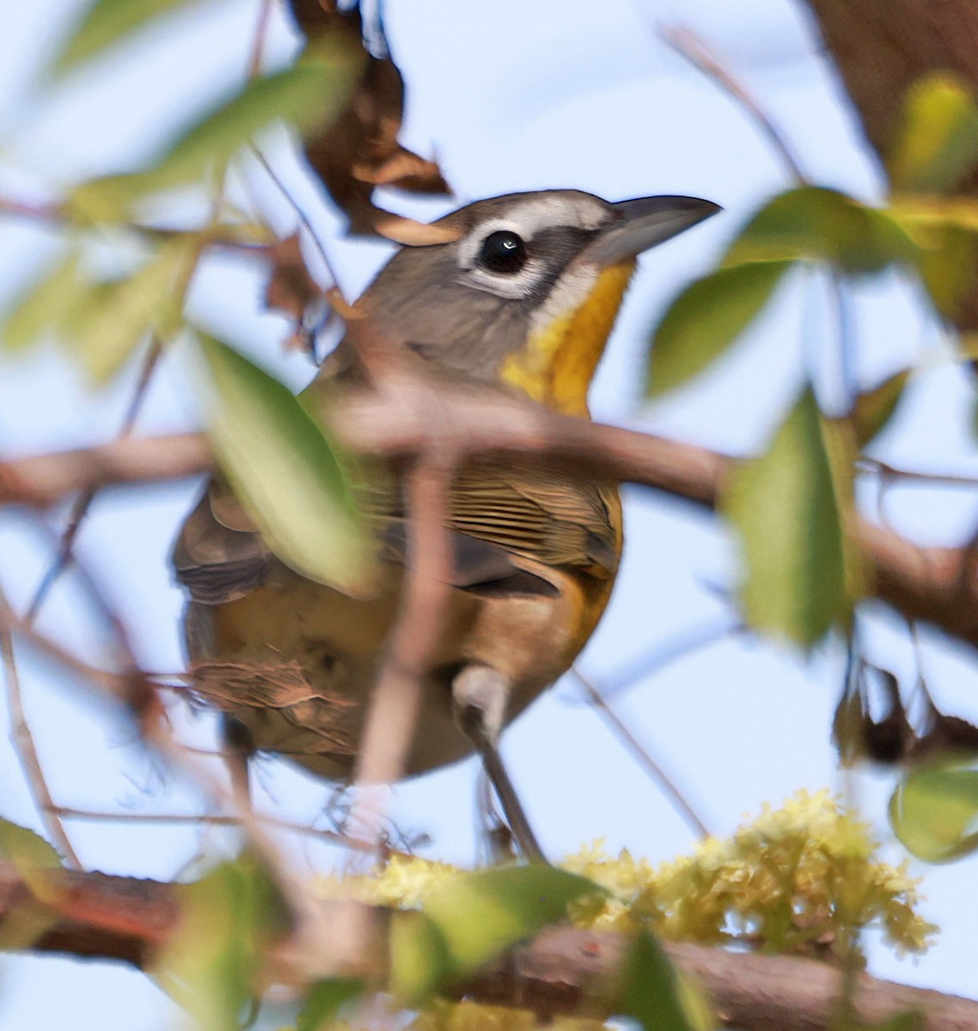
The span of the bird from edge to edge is 0.050 meters.
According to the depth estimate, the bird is 0.262 meters from the camera.
